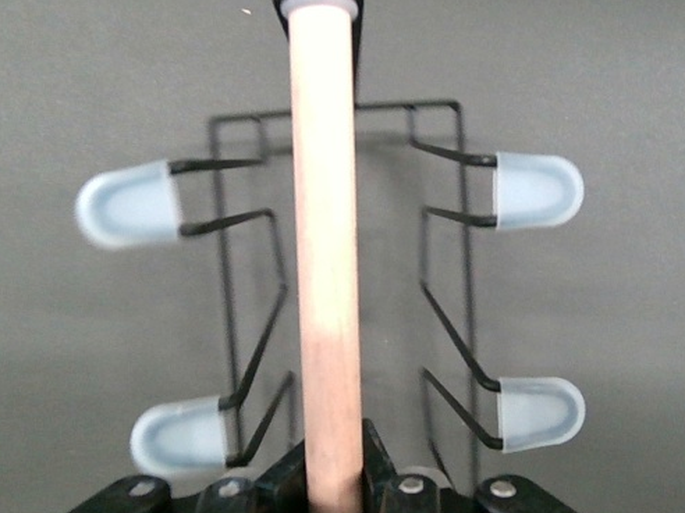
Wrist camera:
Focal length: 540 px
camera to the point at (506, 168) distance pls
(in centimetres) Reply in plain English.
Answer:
The point at (506, 168) sits 13.9 centimetres from the camera.
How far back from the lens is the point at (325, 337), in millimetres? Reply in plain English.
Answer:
In camera coordinates, the point at (325, 337) has a depth of 125 millimetres.
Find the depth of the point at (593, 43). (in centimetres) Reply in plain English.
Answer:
Relative to the camera, the point at (593, 43) sits at a depth of 32.9 centimetres.
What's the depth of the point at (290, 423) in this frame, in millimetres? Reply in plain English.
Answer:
In camera coordinates, the point at (290, 423) has a depth of 335 millimetres.
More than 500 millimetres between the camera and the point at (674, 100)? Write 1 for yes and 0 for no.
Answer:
0
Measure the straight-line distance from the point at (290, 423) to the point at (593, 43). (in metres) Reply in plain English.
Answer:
The distance separating the point at (290, 423) and the point at (593, 43) is roughly 0.304 metres.
